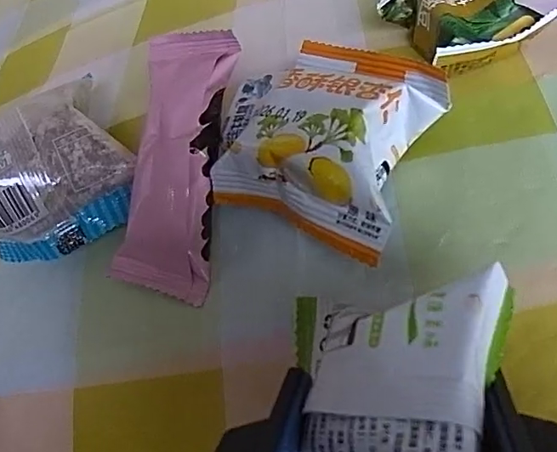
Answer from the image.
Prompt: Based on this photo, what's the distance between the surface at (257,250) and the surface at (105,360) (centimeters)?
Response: 6.2cm

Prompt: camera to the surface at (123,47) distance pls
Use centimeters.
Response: 25.3cm

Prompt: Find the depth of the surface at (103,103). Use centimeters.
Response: 23.2cm

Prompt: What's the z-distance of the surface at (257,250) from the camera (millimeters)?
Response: 161mm

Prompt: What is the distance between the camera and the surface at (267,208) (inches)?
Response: 6.6in

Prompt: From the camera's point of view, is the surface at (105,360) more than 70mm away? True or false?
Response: true

